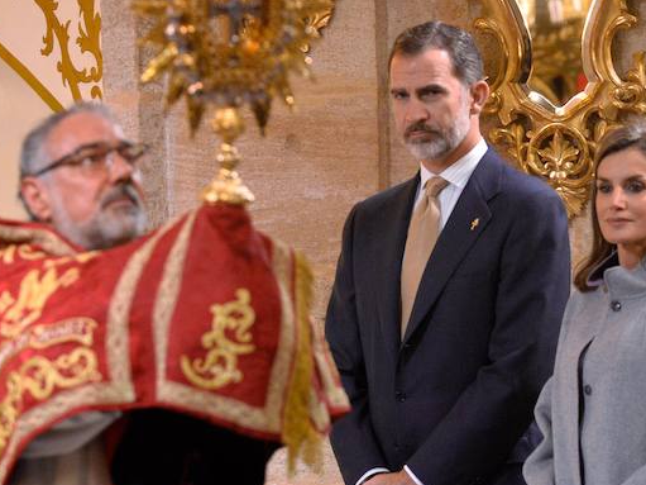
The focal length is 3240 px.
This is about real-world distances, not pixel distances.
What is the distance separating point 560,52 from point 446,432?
2.59 meters

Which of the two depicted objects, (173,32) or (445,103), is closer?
(173,32)

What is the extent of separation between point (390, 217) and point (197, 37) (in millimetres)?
3333

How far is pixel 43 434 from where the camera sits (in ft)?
15.9

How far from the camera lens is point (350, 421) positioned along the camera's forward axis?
7.64 metres

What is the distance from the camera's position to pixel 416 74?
7.70m

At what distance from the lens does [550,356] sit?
7403mm

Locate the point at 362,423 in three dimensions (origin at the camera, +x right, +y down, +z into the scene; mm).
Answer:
(92, 425, 7619)

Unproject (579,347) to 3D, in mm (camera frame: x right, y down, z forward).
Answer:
(543, 222, 6852)

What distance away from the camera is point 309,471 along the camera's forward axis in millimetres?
9967

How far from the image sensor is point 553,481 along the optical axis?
22.5 ft

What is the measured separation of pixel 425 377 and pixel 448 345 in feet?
0.31

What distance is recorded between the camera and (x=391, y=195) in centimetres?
807

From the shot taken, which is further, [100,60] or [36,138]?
[100,60]

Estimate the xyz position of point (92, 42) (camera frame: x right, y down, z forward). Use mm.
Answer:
(-855, -742, 12055)

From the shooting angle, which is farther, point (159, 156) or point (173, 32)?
point (159, 156)

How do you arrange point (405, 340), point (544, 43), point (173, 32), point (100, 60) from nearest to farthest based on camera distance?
point (173, 32)
point (405, 340)
point (544, 43)
point (100, 60)

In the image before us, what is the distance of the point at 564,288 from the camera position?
297 inches

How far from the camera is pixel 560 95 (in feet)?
31.2

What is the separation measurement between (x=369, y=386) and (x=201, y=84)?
3114 mm

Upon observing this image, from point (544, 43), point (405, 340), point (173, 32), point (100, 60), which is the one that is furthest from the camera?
point (100, 60)

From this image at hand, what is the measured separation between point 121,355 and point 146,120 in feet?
18.2

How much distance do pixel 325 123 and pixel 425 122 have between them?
231 cm
